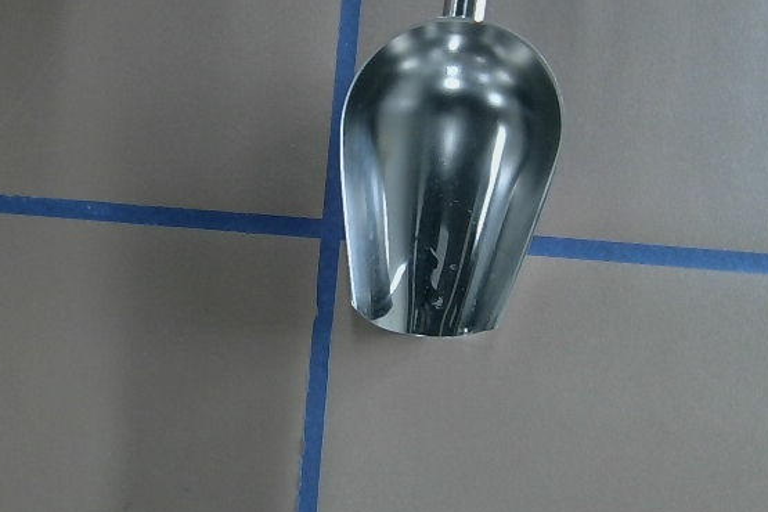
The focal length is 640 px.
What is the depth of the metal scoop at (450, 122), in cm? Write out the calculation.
True size ≈ 9.5 cm
Opposite edges: (342, 119), (561, 126)
Apparent size = sqrt((561 - 342)^2 + (126 - 119)^2) = 219 px
Depth = focal length * true size / apparent size = 640 * 9.5 / 219 = 27.8 cm
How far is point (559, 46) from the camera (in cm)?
32.1
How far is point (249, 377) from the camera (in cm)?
32.8
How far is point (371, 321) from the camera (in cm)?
30.6
